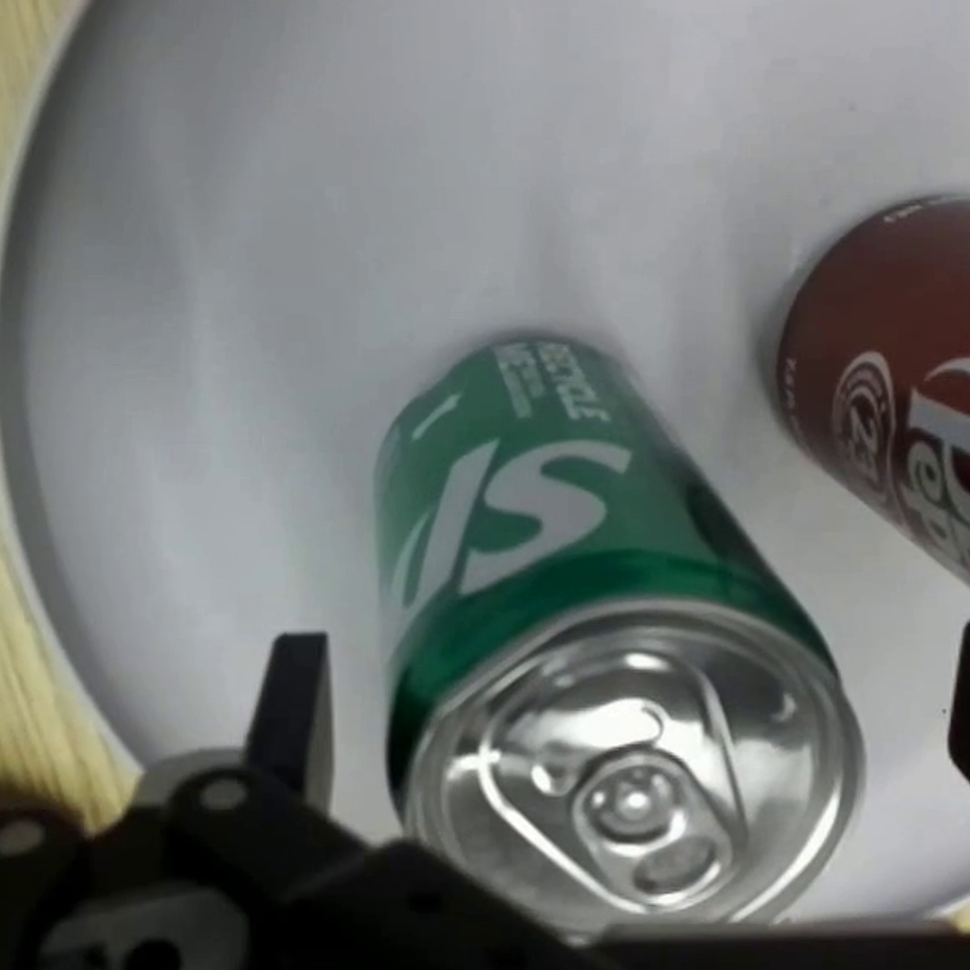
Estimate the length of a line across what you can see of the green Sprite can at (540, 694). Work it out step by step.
True size ≈ 5.2 cm
Endpoints: (397, 802), (747, 540)
Size in the image = √((747 - 397)² + (802 - 540)²) = 437 px
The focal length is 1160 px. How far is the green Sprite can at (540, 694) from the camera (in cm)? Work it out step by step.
Distance from the camera = focal length × true size / size in the image = 1160 × 5.2 / 437 = 13.8 cm
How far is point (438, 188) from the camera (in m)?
0.207
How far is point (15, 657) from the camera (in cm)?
24.3
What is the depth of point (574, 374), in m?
0.191
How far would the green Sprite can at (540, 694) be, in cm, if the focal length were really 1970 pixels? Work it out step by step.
Distance from the camera = focal length × true size / size in the image = 1970 × 5.2 / 437 = 23.4 cm
